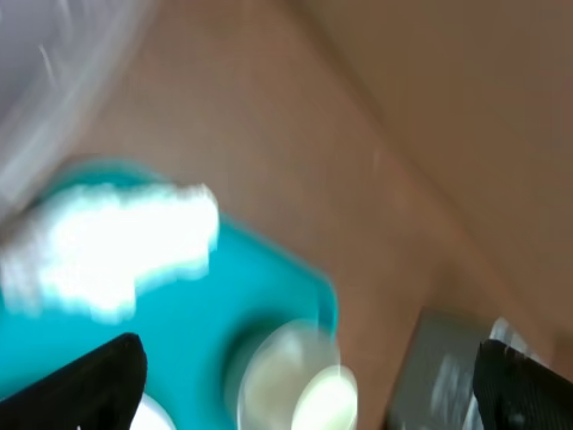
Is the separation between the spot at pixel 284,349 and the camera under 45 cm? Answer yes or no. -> yes
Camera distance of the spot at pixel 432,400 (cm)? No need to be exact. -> 49 cm
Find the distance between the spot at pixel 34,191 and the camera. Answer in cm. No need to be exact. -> 26 cm
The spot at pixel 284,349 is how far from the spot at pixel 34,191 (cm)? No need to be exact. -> 22 cm
